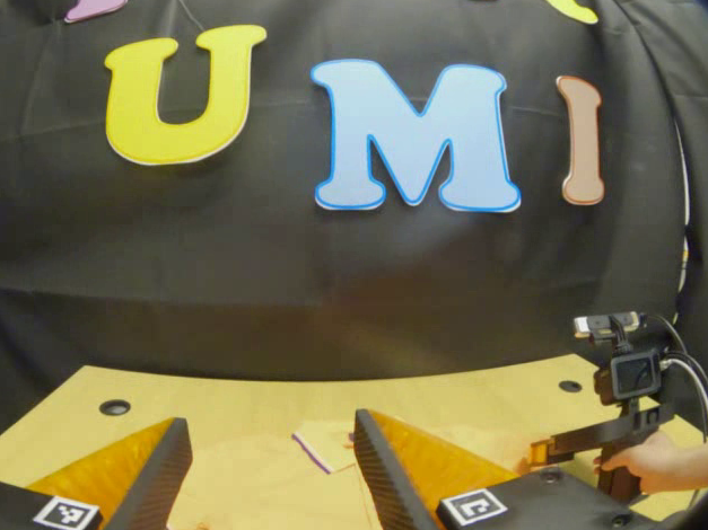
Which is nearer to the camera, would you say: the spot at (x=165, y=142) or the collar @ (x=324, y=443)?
collar @ (x=324, y=443)
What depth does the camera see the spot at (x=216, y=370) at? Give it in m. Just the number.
0.622
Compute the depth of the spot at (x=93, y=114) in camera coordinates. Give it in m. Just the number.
0.516
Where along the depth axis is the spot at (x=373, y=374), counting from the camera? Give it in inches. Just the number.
26.6
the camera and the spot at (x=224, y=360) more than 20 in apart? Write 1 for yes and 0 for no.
1
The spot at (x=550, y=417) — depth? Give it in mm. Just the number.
502
